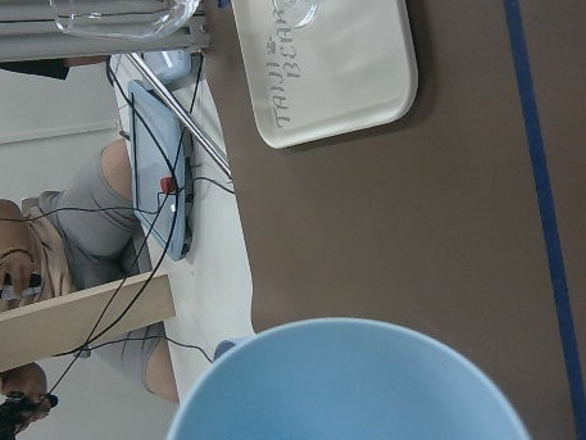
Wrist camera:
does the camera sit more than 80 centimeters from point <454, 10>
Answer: no
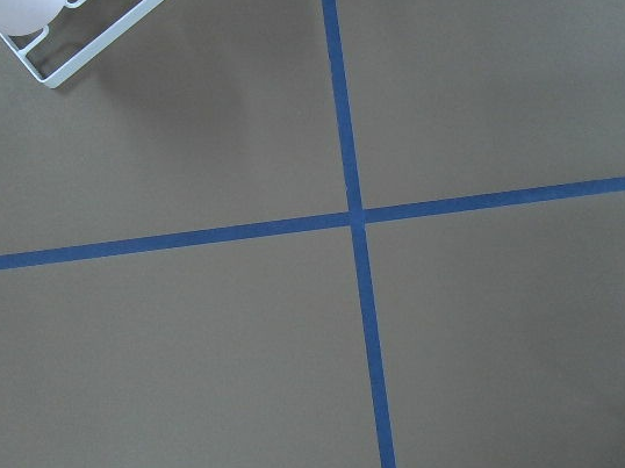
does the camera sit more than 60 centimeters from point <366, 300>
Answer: no
